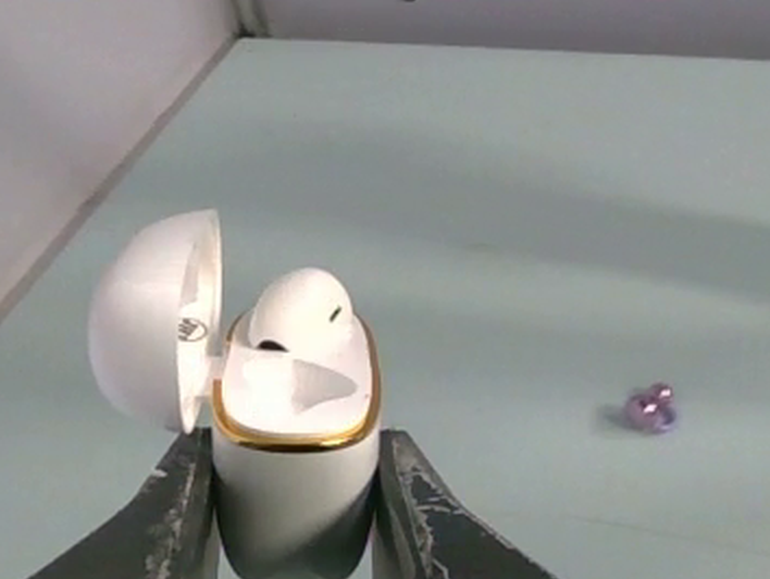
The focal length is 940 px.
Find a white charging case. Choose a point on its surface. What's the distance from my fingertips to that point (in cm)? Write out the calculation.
Where the fingertips would meet: at (305, 454), depth ≈ 14.9 cm
White charging case: at (177, 366), depth ≈ 11.8 cm
Ahead = object depth - fingertip depth = 11.8 - 14.9 = -3.1 cm
Right of the fingertips ≈ -1.6 cm
Down from the fingertips ≈ -1.5 cm
Straight-line distance = sqrt(ahead^2 + right^2 + down^2) = sqrt((-3.1)^2 + (-1.6)^2 + (-1.5)^2) = 3.8 cm
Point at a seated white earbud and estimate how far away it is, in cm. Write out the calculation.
Position in the image: (299, 323)
Edge pixels: (258, 303), (352, 319)
Size in the image = sqrt((352 - 258)^2 + (319 - 303)^2) = 95 px
Real size ≈ 1.4 cm
Distance = focal length * real size / size in the image = 940 * 1.4 / 95 = 13.9 cm
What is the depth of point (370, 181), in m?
0.706
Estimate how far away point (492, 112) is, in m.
0.735
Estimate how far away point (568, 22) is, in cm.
81.1
